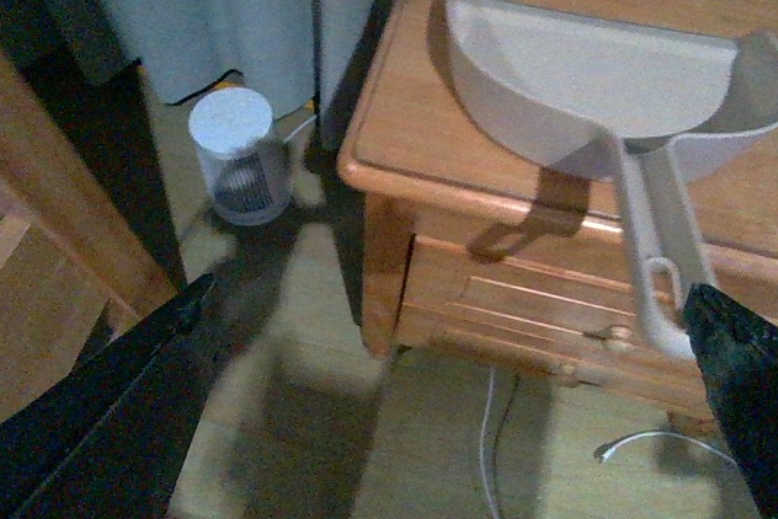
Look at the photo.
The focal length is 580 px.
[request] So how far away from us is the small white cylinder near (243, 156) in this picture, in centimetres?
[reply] 73.7
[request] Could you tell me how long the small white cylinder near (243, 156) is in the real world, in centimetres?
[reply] 20.4
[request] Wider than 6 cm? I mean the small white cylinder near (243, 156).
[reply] Yes
